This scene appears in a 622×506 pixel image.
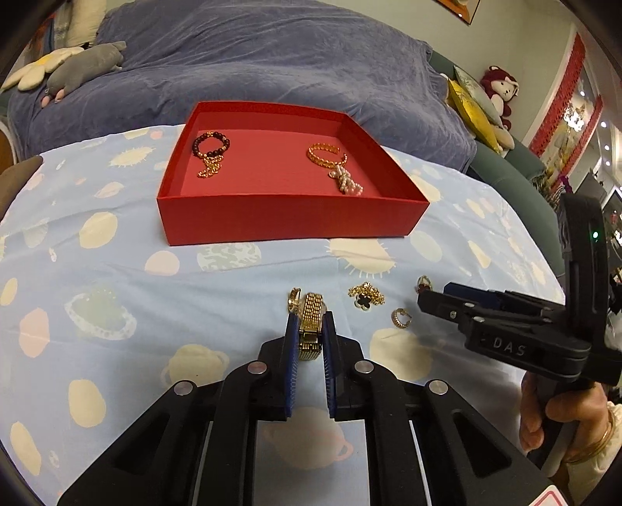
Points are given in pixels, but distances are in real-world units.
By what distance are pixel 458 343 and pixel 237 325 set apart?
0.626 feet

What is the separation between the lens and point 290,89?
64.1 centimetres

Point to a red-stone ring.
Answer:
(423, 281)

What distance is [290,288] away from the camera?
178 mm

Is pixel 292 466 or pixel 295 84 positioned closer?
pixel 292 466

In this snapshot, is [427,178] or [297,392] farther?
[427,178]

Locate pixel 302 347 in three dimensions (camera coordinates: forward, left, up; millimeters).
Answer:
(125, 5, -46)

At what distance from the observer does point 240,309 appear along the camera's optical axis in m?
0.157

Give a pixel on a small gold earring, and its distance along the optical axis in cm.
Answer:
(294, 301), 16.8 cm

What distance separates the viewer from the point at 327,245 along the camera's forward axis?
21.7 cm

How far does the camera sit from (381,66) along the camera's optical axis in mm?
938

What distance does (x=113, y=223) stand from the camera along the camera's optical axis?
0.542 ft

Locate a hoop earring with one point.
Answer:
[400,317]

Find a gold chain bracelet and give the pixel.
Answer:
[325,154]

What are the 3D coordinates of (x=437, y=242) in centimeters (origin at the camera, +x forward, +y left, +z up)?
(27.2, -15.7, 2.4)

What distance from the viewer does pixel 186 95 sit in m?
0.542

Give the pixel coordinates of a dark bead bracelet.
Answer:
(210, 144)

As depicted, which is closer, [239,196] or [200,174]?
[239,196]

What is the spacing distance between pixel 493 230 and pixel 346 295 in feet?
1.210

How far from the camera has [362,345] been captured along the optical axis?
0.164 meters

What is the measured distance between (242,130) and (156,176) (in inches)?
6.31

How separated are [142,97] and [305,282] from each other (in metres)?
0.821

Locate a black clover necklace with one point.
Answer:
(365,299)
